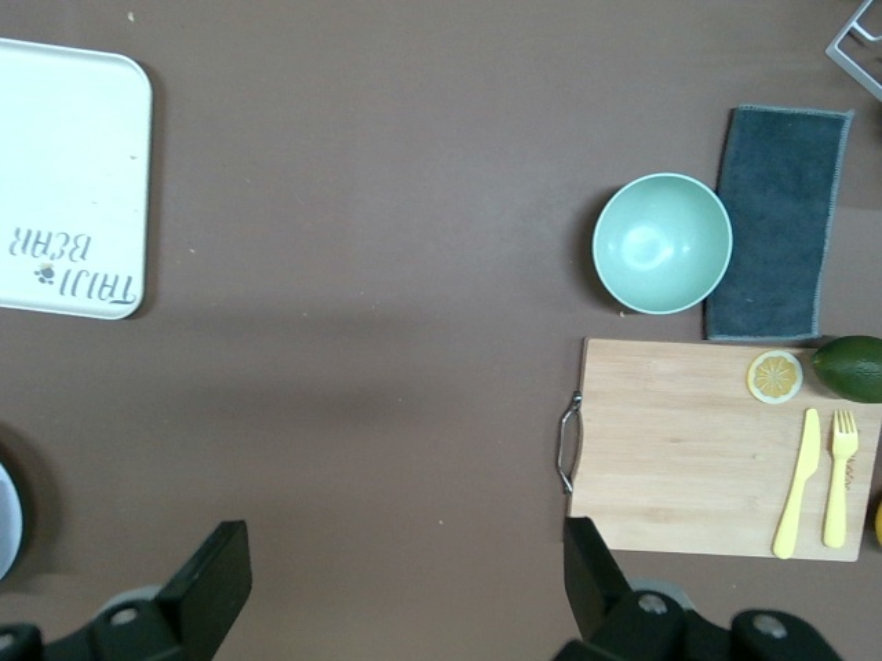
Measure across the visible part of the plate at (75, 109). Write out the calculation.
Physical size ≈ 26.7 cm
Endpoints: (75, 50), (75, 314)
Size in the image = 314 − 50 = 264 px
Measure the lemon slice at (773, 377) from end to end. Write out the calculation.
Physical size ≈ 5.9 cm
Endpoints: (755, 396), (795, 356)
Size in the image = √((795 − 755)² + (396 − 356)²) = 57 px
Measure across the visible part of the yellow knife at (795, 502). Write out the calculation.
Physical size ≈ 16.8 cm
Endpoints: (782, 558), (817, 414)
Size in the image = √((817 − 782)² + (558 − 414)²) = 148 px
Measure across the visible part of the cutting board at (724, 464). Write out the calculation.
Physical size ≈ 23.8 cm
Endpoints: (720, 554), (731, 345)
Size in the image = √((731 − 720)² + (554 − 345)²) = 209 px
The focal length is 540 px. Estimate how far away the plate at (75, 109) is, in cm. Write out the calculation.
Distance from the camera = focal length × physical size / size in the image = 540 × 26.7 / 264 = 54.6 cm
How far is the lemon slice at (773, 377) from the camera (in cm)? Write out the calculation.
Distance from the camera = focal length × physical size / size in the image = 540 × 5.9 / 57 = 55.9 cm
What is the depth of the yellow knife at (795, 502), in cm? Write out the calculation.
Distance from the camera = focal length × physical size / size in the image = 540 × 16.8 / 148 = 61.3 cm
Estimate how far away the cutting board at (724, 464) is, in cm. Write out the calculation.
Distance from the camera = focal length × physical size / size in the image = 540 × 23.8 / 209 = 61.5 cm
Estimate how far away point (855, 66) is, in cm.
53.6
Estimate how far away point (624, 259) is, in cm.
55.0
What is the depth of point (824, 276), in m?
0.566
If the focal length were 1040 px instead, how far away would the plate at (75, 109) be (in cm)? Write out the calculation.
Distance from the camera = focal length × physical size / size in the image = 1040 × 26.7 / 264 = 105.2 cm
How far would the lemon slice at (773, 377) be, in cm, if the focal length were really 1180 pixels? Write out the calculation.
Distance from the camera = focal length × physical size / size in the image = 1180 × 5.9 / 57 = 122.1 cm
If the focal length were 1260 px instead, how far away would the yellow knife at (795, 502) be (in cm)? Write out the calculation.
Distance from the camera = focal length × physical size / size in the image = 1260 × 16.8 / 148 = 143.0 cm
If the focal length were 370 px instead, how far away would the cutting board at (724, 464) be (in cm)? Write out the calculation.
Distance from the camera = focal length × physical size / size in the image = 370 × 23.8 / 209 = 42.1 cm
